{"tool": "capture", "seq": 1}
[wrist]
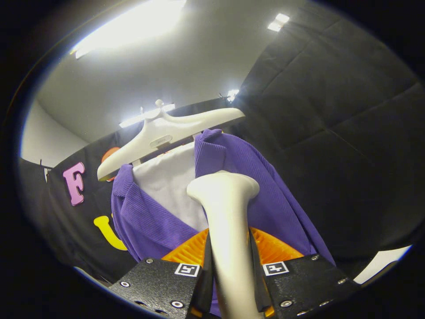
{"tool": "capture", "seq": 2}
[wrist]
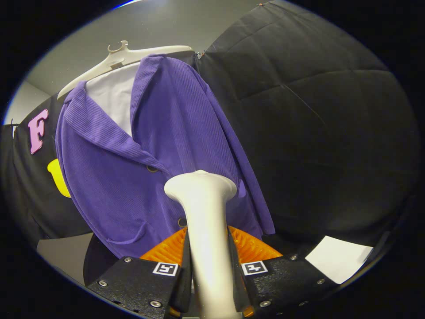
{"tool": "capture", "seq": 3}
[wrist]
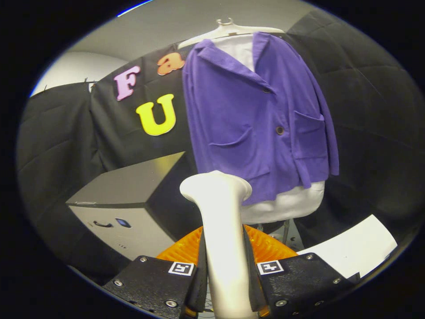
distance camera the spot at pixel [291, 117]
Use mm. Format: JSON {"estimate_mm": 314}
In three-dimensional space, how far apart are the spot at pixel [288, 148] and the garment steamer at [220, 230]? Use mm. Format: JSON {"estimate_mm": 318}
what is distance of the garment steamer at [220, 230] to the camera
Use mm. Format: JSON {"estimate_mm": 107}
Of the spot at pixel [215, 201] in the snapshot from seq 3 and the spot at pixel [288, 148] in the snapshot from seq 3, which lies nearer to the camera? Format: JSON {"estimate": "spot at pixel [215, 201] in the snapshot from seq 3"}
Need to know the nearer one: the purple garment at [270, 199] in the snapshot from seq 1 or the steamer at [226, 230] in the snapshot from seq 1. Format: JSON {"estimate": "steamer"}
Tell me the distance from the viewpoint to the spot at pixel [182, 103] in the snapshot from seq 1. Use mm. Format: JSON {"estimate_mm": 2864}
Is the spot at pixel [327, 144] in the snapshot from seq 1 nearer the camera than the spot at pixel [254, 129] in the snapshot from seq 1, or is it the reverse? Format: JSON {"estimate": "spot at pixel [327, 144] in the snapshot from seq 1"}
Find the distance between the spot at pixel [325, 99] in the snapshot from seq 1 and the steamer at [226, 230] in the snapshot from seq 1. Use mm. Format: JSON {"estimate_mm": 624}
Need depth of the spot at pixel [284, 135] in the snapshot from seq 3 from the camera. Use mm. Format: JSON {"estimate_mm": 336}
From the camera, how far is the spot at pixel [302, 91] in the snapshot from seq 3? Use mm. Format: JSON {"estimate_mm": 295}
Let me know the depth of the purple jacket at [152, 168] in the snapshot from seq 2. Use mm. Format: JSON {"estimate_mm": 223}
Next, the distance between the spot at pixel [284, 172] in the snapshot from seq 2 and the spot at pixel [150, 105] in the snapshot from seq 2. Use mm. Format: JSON {"estimate_mm": 645}
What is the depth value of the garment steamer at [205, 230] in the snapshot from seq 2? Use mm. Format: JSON {"estimate_mm": 108}
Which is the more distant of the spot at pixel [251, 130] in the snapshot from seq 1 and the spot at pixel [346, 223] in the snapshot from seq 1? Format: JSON {"estimate": "spot at pixel [251, 130] in the snapshot from seq 1"}
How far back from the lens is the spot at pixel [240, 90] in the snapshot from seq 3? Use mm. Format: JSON {"estimate_mm": 338}
